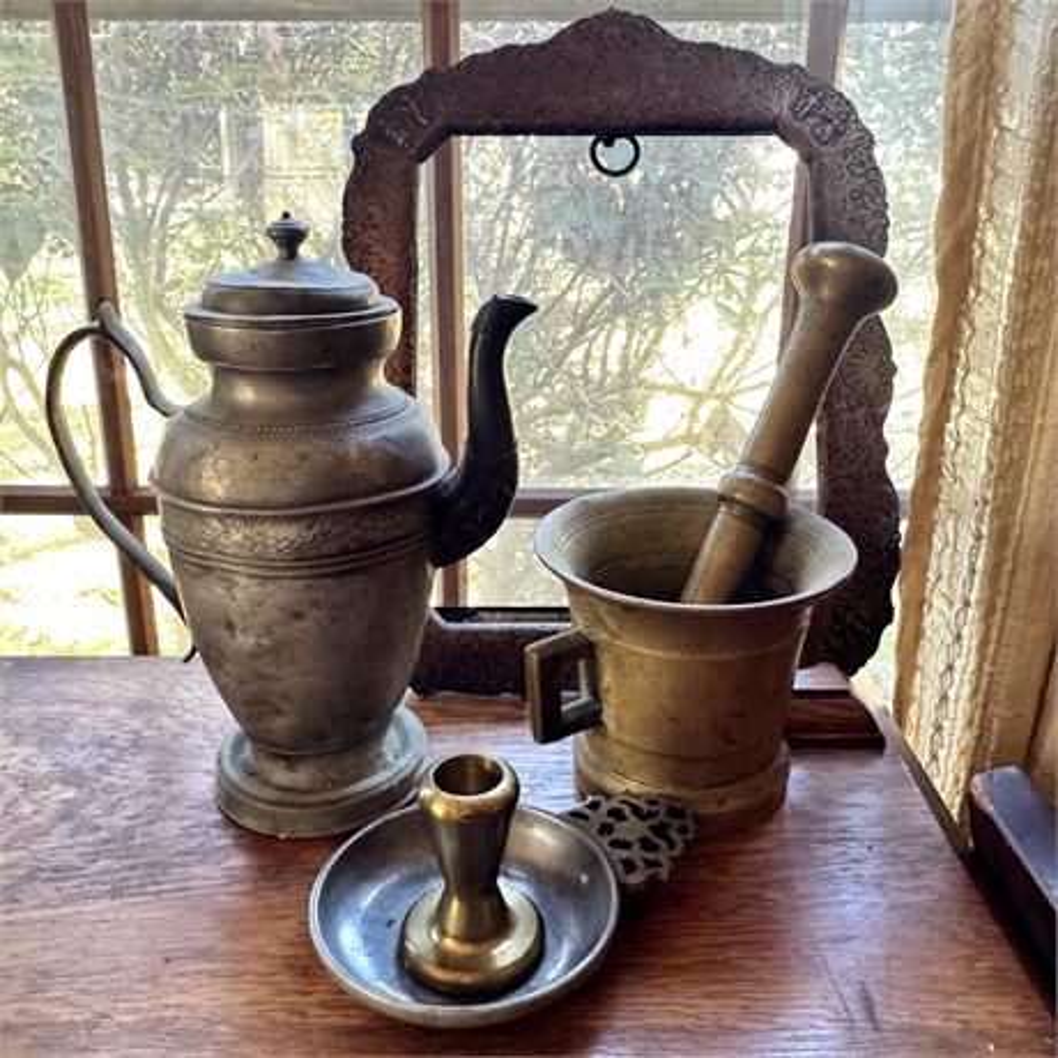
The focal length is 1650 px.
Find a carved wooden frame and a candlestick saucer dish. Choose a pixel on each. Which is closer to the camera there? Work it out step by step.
Carved wooden frame: pixel (647, 102), depth ≈ 78.8 cm
Candlestick saucer dish: pixel (410, 872), depth ≈ 70.2 cm
Comparison: 70.2 < 78.8
Closer to the camera: candlestick saucer dish
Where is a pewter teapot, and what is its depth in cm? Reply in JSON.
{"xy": [309, 527], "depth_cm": 66.1}
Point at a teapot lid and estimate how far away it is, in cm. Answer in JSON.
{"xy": [288, 284], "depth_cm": 66.9}
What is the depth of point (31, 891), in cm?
69.3
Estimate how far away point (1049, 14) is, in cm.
72.7
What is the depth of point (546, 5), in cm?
92.0
